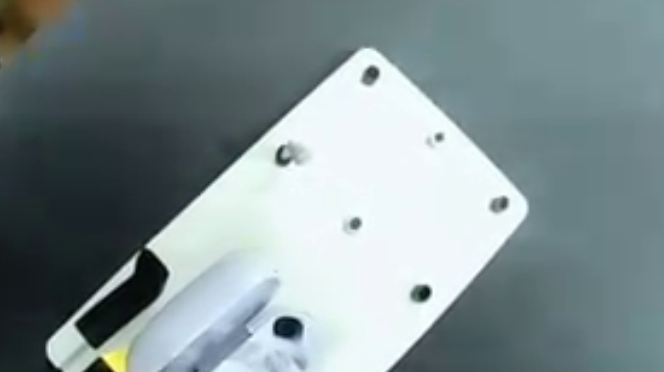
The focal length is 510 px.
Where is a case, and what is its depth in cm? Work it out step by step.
Position in the image: (211, 327)
Opposite edges: (172, 297), (226, 356)
Apparent span = √((226 − 172)² + (356 − 297)²) = 80 px
Physical span ≈ 2.1 cm
Distance from the camera = focal length × physical span / apparent span = 510 × 2.1 / 80 = 13.4 cm
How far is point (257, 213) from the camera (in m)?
0.316
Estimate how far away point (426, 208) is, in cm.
31.9
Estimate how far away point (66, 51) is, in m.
0.340
